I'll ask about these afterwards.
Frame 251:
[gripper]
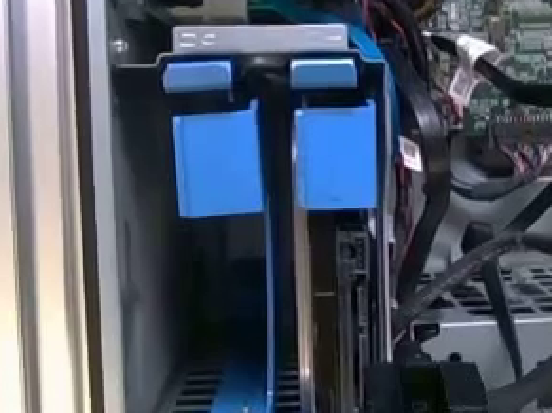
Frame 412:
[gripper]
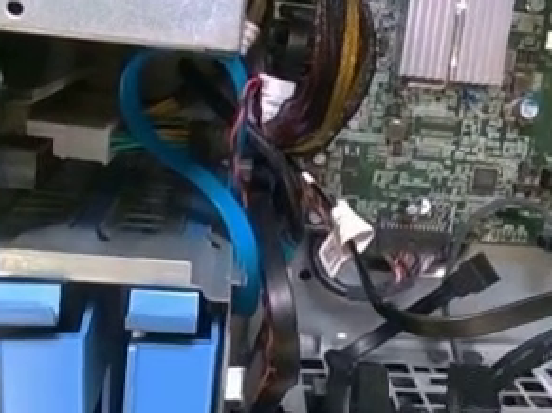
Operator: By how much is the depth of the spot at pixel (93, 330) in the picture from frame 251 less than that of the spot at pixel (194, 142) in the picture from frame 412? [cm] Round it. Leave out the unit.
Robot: 6
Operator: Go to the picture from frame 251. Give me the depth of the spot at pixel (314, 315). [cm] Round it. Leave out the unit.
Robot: 20
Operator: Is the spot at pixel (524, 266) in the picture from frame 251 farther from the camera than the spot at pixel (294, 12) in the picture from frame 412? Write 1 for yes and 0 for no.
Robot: 1
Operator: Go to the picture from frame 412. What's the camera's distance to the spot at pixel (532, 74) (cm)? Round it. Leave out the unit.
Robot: 31
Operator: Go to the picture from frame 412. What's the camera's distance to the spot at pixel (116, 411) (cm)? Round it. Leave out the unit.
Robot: 24
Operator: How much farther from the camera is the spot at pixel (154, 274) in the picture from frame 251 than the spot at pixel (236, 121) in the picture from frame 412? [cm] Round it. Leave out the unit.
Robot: 3
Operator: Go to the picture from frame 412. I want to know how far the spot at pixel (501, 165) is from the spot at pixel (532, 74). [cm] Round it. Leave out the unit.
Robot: 4
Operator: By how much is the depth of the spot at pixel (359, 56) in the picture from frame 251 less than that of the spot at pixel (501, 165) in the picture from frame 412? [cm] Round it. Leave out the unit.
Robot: 13
